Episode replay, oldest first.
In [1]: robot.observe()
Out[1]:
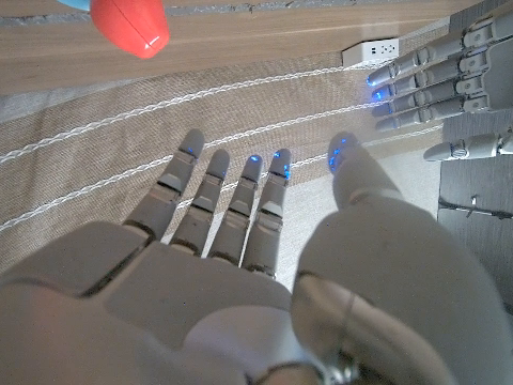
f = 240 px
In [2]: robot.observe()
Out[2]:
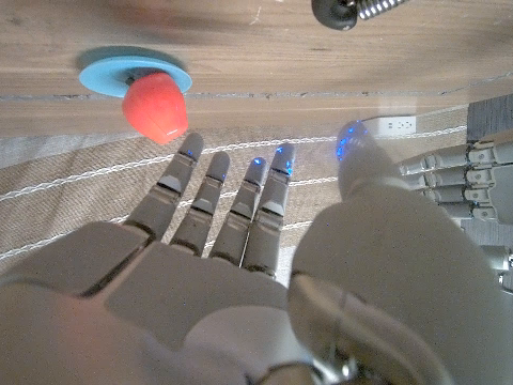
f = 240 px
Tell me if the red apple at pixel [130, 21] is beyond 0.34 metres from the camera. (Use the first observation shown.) no
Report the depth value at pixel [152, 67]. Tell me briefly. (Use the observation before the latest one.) Roughly 0.440 metres from the viewpoint.
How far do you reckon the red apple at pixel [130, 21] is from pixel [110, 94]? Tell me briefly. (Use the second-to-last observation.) Approximately 0.354 metres.
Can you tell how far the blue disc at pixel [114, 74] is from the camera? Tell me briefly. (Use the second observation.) About 0.205 metres from the camera.
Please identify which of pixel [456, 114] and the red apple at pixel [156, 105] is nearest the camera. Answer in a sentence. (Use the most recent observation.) The red apple at pixel [156, 105] is in front.
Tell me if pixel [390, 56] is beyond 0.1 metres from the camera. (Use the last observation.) yes
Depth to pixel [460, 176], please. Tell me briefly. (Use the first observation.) 1.634 metres from the camera.
